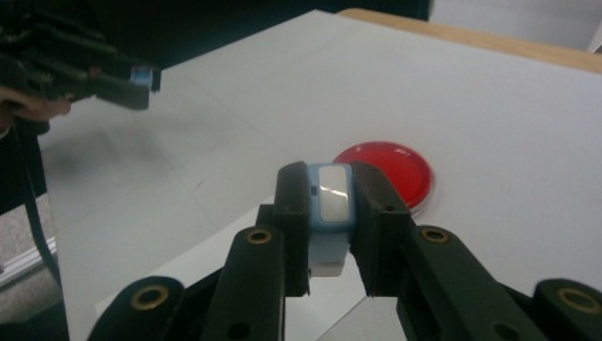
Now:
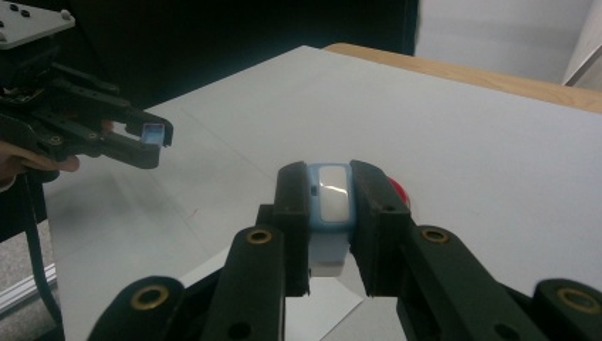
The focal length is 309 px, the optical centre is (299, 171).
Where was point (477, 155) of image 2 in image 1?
[506, 128]
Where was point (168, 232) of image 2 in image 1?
[172, 204]
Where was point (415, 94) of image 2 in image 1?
[436, 62]
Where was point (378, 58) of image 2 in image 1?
[395, 24]
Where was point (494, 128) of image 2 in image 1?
[525, 99]
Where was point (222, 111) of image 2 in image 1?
[228, 78]
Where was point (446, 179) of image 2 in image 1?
[472, 153]
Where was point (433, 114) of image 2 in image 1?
[457, 83]
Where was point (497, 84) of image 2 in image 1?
[526, 53]
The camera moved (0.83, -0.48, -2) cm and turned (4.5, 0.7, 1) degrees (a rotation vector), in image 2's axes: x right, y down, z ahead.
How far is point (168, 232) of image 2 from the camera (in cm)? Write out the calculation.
Match in image 1: (172, 204)
Lens distortion: small
Without the rotation = (172, 204) rotated by (-4.5, -0.7, -1) degrees = (167, 231)
Disparity in x = 167 - 168 = -1 px, too small to triangulate
Estimated depth ≈ 28.0 cm
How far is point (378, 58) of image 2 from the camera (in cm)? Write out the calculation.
Match in image 1: (395, 24)
Lens distortion: small
Without the rotation = (395, 24) rotated by (-4.5, -0.7, -1) degrees = (385, 52)
Disparity in x = 385 - 378 = 7 px, too small to triangulate
Estimated depth ≈ 55.5 cm
